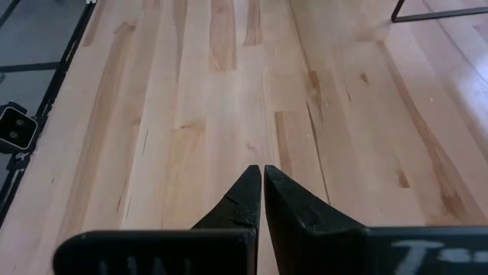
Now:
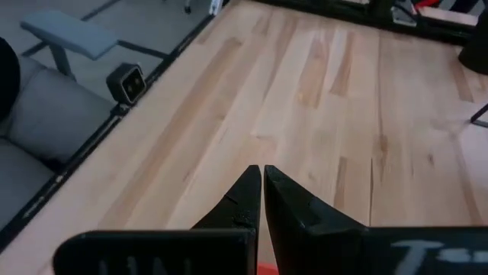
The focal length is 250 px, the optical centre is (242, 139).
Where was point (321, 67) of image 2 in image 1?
[228, 20]
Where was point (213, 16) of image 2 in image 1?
[92, 4]
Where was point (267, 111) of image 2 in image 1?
[184, 94]
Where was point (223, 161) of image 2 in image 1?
[153, 170]
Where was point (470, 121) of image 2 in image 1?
[392, 20]
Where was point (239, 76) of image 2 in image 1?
[143, 66]
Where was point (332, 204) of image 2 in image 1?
[280, 167]
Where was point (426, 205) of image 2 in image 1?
[371, 127]
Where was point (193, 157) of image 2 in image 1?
[119, 180]
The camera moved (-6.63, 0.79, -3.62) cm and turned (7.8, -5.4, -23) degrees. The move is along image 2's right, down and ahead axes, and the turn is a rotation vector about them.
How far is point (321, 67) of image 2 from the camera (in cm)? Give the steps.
In image 1: (228, 20)
Lens distortion: small
Corrected for the turn = (228, 20) rotated by (-7.8, 5.4, 23) degrees = (290, 66)
Parallax in x = 290 - 321 = -31 px
Pixels from centre = 290 - 242 = 48 px
Depth = (focal length * move right - pixels from centre * move ahead) / parallax = (250 * (-6.63) - 48 * (-3.62)) / (-31) = (-1657.5 - (-173.76)) / (-31) = -1483.74 / (-31) = 47.9 cm
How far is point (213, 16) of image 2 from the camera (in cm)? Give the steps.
In image 1: (92, 4)
Lens distortion: small
Corrected for the turn = (92, 4) rotated by (-7.8, 5.4, 23) degrees = (181, 11)
Parallax in x = 181 - 213 = -32 px
Pixels from centre = 181 - 242 = -61 px
Depth = (focal length * move right - pixels from centre * move ahead) / parallax = (250 * (-6.63) - (-61) * (-3.62)) / (-32) = (-1657.5 - 220.82) / (-32) = -1878.32 / (-32) = 58.7 cm
